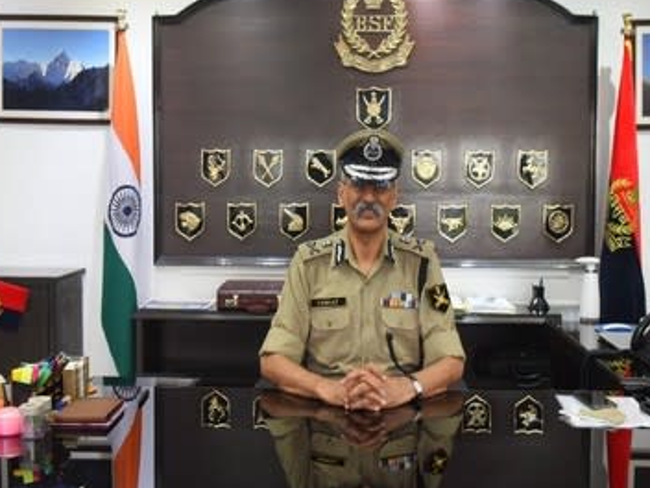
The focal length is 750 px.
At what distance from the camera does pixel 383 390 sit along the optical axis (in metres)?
1.82

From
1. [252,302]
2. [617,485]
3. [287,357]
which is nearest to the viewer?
[617,485]

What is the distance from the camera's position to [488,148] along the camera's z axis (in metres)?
4.23

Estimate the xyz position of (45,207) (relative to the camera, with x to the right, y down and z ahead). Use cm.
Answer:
(-161, -21, 440)

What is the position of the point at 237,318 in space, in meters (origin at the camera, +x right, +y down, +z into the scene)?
(-0.46, 0.39, 3.98)

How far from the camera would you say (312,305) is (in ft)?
7.53

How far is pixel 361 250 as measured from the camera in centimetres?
232

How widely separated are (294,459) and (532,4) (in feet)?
11.4

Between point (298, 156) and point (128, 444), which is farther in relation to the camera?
point (298, 156)

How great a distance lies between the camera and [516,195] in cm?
423

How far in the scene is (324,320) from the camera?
2.27 meters

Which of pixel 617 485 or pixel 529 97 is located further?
pixel 529 97

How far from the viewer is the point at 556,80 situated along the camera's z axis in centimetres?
417

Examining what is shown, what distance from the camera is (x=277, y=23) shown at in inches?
167

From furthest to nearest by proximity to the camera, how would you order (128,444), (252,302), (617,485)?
(252,302)
(128,444)
(617,485)

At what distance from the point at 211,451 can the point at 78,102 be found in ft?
11.0

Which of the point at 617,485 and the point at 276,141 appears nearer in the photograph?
the point at 617,485

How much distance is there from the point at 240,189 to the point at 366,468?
3093mm

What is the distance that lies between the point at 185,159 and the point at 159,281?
718 millimetres

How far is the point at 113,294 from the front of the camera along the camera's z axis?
165 inches

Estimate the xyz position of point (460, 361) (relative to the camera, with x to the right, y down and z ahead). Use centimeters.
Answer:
(39, 33, 213)

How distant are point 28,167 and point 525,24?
2939 millimetres

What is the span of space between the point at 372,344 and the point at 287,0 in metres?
2.61
